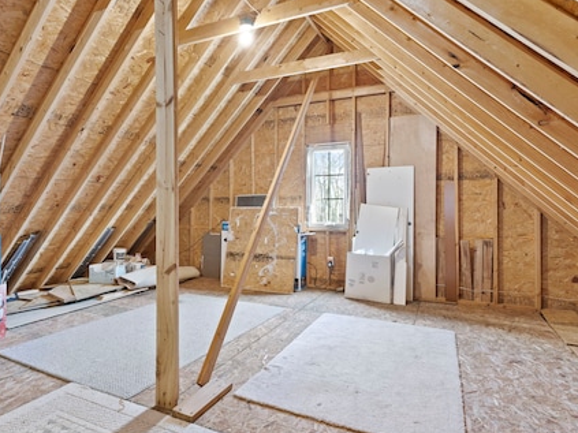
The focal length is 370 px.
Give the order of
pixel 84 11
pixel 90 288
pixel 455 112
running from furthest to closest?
pixel 90 288, pixel 455 112, pixel 84 11

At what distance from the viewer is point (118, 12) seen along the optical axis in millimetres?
2840

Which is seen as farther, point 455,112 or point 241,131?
point 241,131

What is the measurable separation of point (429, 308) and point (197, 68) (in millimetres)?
4098

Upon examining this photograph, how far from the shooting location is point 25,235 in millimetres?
4048

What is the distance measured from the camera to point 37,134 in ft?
9.94

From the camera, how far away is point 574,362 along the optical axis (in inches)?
130

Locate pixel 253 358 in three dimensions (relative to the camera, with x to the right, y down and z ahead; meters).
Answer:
(-0.31, 1.18, 3.07)

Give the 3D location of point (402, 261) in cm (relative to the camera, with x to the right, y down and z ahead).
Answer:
(149, 60, 518)

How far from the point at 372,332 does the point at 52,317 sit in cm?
348

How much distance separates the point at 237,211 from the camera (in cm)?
586

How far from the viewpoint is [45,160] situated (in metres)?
3.44

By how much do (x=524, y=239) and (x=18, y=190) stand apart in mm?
5973

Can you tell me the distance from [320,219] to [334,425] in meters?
3.97

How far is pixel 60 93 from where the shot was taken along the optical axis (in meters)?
2.85

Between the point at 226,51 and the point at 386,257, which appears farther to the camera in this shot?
the point at 386,257

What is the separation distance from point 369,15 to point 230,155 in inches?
155

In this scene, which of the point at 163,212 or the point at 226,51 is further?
the point at 226,51

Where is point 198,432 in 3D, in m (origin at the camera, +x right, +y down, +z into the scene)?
(-0.51, 1.18, 2.01)

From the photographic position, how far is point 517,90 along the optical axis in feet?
6.15

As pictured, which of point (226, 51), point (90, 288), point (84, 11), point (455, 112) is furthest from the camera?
point (90, 288)

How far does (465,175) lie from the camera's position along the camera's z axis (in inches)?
206

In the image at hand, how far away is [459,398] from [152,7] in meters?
3.71
